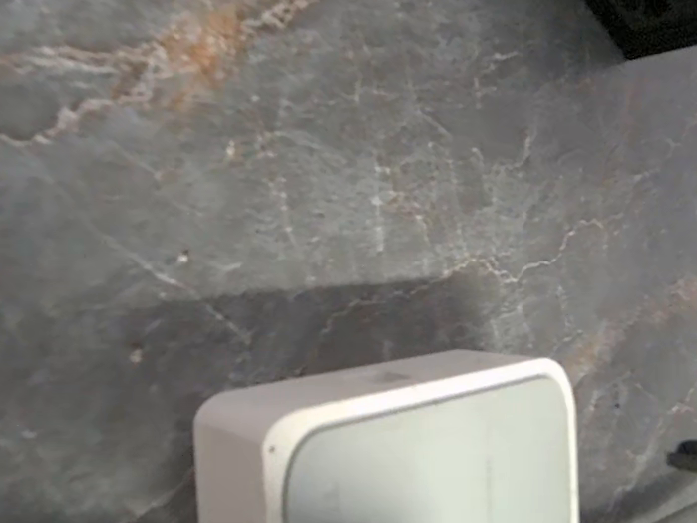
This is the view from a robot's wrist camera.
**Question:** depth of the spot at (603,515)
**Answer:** 0.174 m

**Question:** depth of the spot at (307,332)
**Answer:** 0.119 m

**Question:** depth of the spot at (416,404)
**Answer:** 0.103 m

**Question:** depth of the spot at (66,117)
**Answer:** 0.096 m

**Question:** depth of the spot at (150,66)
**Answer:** 0.103 m

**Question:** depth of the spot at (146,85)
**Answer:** 0.103 m

